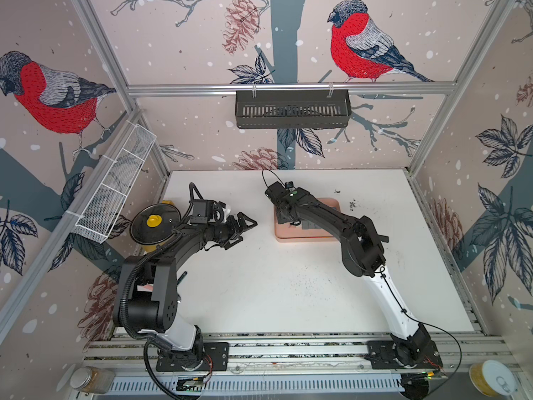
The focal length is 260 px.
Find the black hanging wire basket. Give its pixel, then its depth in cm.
(264, 111), 107.6 cm
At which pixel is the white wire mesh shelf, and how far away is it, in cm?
(98, 219), 80.1 cm
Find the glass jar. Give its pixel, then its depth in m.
(95, 379), 0.654 m
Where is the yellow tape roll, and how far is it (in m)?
(490, 378), 0.670 m
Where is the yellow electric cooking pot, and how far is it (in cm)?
(152, 225), 88.4 cm
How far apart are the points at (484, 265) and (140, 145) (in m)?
1.335
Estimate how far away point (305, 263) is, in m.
0.934
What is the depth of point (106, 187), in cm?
75.8
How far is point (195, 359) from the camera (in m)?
0.680
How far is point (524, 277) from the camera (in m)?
0.687
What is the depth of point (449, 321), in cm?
83.5
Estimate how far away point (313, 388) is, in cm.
70.6
